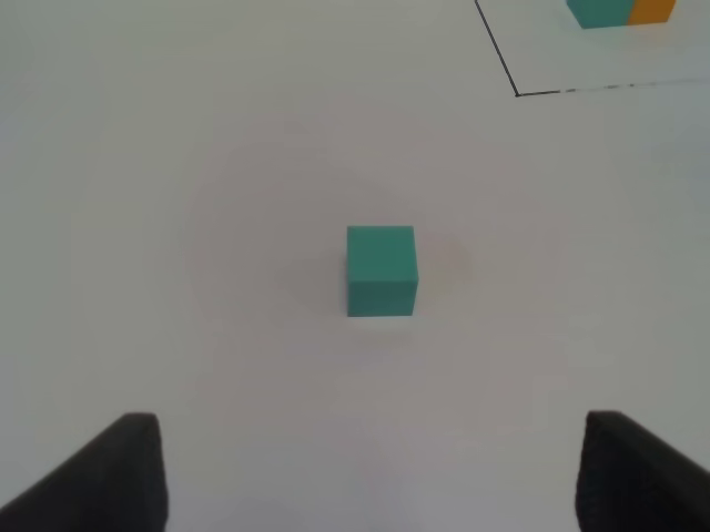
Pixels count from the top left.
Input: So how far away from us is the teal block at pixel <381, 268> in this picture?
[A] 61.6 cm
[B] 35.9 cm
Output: [B]
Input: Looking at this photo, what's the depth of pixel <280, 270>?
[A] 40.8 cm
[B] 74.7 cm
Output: [A]
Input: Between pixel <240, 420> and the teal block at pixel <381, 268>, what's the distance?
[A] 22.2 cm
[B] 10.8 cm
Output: [B]
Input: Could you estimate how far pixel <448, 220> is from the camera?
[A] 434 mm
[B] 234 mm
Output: [A]
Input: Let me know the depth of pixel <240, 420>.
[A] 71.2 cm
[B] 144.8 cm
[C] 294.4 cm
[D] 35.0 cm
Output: [D]
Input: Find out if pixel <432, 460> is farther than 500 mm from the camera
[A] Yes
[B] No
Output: [B]
